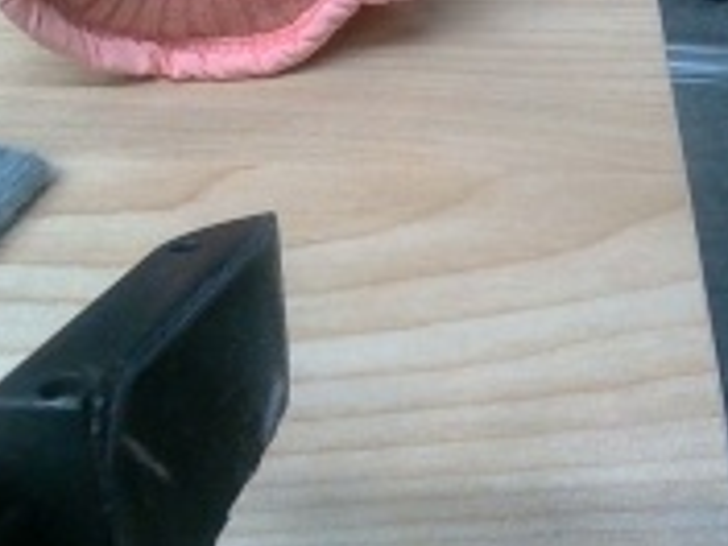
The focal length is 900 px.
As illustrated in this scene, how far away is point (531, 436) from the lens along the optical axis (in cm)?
13.9

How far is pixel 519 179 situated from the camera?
179 mm

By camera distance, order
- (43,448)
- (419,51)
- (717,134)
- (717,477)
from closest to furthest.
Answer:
(43,448) < (717,477) < (419,51) < (717,134)

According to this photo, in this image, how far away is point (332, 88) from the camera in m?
0.206

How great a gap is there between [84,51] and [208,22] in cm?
2.6

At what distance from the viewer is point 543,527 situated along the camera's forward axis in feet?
0.422

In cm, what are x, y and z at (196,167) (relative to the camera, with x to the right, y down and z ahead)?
(-3.3, -2.2, 19.1)

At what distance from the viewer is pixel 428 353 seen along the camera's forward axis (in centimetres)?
15.2

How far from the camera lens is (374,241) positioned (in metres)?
0.172

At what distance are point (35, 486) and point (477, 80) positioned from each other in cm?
15.5

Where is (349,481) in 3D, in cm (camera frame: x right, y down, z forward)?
(-0.2, 3.1, 13.8)

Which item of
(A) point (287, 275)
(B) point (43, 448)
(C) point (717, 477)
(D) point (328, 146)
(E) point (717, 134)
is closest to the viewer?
(B) point (43, 448)

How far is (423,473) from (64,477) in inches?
3.01

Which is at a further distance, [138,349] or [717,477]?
[717,477]

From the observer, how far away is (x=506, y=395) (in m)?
0.145

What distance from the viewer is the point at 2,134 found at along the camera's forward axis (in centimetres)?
20.5

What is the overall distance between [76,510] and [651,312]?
0.359 ft

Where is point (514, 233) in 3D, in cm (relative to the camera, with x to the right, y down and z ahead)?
(2.9, -0.7, 16.9)

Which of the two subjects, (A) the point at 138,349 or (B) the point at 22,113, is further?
(B) the point at 22,113

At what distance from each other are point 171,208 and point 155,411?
114 mm

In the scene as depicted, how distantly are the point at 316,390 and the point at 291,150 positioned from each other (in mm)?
62

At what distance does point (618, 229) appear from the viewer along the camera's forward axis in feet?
0.549

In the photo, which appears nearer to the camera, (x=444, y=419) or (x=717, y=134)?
(x=444, y=419)
